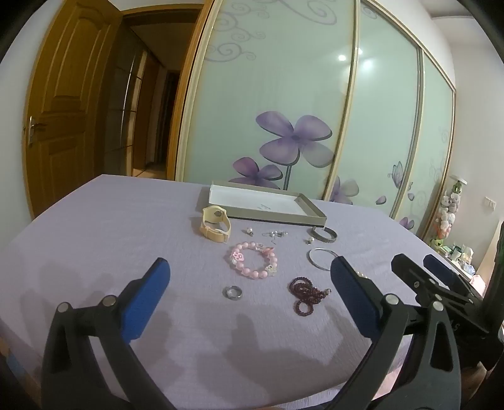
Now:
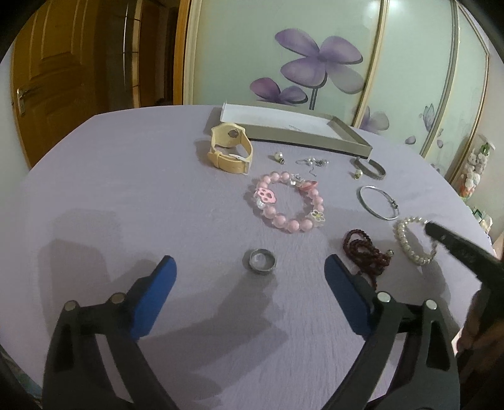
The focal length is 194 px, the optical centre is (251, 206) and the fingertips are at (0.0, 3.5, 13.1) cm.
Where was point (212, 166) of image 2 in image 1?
[203, 236]
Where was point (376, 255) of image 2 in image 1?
[314, 292]
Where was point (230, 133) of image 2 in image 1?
[216, 213]
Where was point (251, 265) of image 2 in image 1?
[226, 295]
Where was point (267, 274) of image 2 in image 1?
[236, 300]
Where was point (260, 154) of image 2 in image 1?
[236, 229]
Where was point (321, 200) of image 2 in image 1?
[276, 259]
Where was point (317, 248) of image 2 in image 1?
[270, 288]
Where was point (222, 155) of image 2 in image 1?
[210, 229]
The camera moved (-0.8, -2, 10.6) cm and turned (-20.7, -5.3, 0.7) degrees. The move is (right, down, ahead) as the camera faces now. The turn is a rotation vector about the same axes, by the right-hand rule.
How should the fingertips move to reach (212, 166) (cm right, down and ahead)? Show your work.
Same point in image 1: (203, 236)
Lens distortion: small
With the camera's turn undone = (203, 236) rotated by (20.7, 5.3, -0.7) degrees = (221, 166)
Parallax in x = 221 - 212 = 9 px, too small to triangulate
Depth ≈ 23.4 cm
Right of the camera ≈ -4.8 cm
Down from the camera ≈ -5.0 cm
Offset = (right, down, depth) - fingertips = (-4.8, -5.0, 23.4) - (0.0, 3.5, 13.1) = (-4.8, -8.5, 10.3) cm
Is that point where the fingertips would close? no
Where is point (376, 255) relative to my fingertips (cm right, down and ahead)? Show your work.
Same point in image 1: (314, 292)
Lens distortion: too large to triangulate
Depth ≈ 15.4 cm
Right of the camera ≈ 12.0 cm
Down from the camera ≈ 4.8 cm
Offset = (right, down, depth) - fingertips = (12.0, 4.8, 15.4) - (0.0, 3.5, 13.1) = (12.0, 1.3, 2.3) cm
Is that point where the fingertips would close? no
